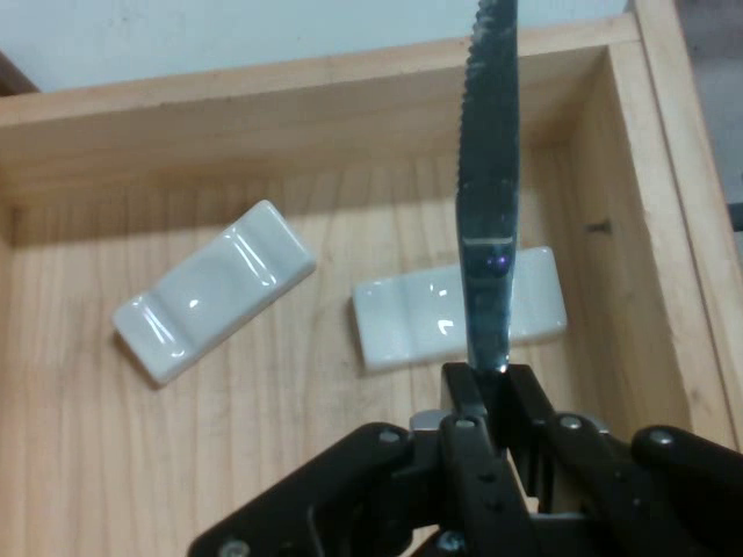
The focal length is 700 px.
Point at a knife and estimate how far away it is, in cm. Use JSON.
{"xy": [488, 174], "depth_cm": 16.2}
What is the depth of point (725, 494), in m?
0.116
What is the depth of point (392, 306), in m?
0.369
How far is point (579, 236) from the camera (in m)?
0.395
